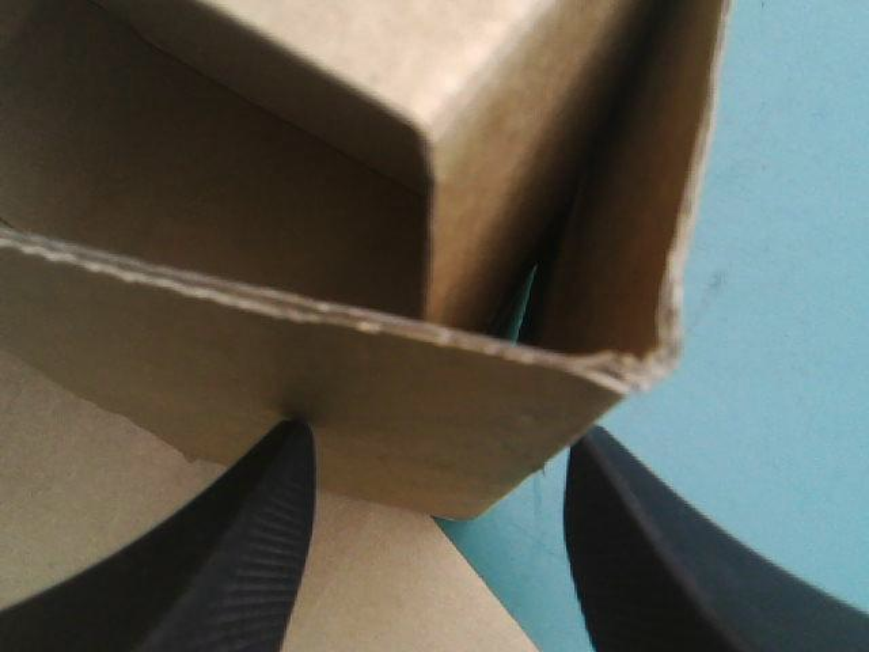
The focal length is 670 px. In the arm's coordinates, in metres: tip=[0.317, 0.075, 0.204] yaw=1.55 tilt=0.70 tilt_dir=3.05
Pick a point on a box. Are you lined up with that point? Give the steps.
Box: pixel (222, 295)
Going straight down, the gripper lands at: (411, 496)
Error right in the image ~ -0.030 m
Error up in the image ~ 0.015 m
Image right, in the arm's axes = (cos(yaw), sin(yaw)) = (cos(1.55), sin(1.55)) = (0.021, 1.000)
Image up, in the arm's axes = (-sin(yaw), cos(yaw)) = (-1.000, 0.021)
Move = error right * image right + error up * image up = -0.030 * (0.021, 1.000) + 0.015 * (-1.000, 0.021) = (-0.016, -0.030) m
Goal = tip + move = (0.317, 0.075) + (-0.016, -0.030) = (0.301, 0.045) m
Length of the move = sqrt((-0.016)**2 + (-0.030)**2) = 0.034 m
Lined up (within 0.02 m)? 0.034 >= 0.02, so no
